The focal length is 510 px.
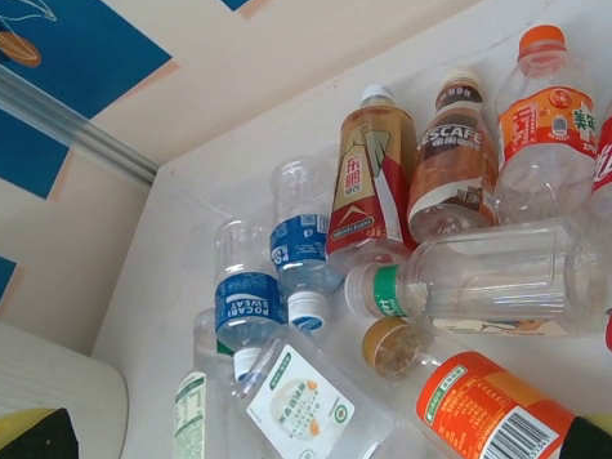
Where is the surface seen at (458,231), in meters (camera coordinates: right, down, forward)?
(0.098, 0.001, 0.324)

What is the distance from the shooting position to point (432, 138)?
0.361 metres

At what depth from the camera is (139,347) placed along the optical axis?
63.7 centimetres

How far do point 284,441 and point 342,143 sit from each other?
0.776ft

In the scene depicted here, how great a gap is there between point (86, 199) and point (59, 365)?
1.184 feet

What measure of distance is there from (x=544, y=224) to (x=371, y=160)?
0.148 meters

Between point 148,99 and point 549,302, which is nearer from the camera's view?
point 549,302

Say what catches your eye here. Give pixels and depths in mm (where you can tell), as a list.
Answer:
- green neck band [387,290]
- white-labelled bottle [313,418]: 327 mm
- gold-labelled bottle [366,177]: 381 mm
- brown coffee bottle [455,169]: 333 mm
- orange-labelled bottle [487,423]: 239 mm
- orange-capped bottle [545,111]: 308 mm

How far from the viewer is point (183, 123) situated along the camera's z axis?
77.1 cm

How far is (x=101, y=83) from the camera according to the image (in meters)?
0.729

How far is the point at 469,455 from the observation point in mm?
242

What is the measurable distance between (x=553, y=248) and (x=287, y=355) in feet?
0.643

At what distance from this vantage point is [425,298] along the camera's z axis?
0.312m

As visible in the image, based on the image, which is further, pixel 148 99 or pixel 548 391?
pixel 148 99

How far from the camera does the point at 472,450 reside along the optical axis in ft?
0.791

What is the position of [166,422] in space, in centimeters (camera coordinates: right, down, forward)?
(-14.7, 20.3, 52.4)

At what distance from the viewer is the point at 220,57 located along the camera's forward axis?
635 mm

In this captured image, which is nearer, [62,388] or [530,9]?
[530,9]
